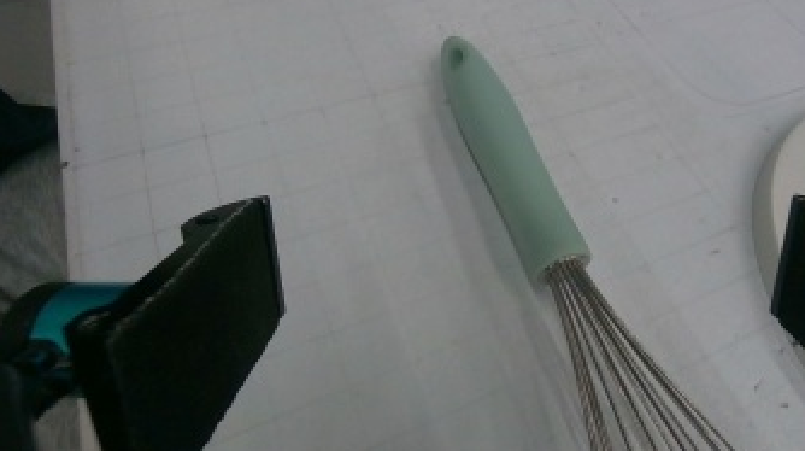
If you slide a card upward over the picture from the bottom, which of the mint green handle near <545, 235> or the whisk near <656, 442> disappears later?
the mint green handle
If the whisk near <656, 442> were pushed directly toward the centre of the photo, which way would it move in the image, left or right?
left
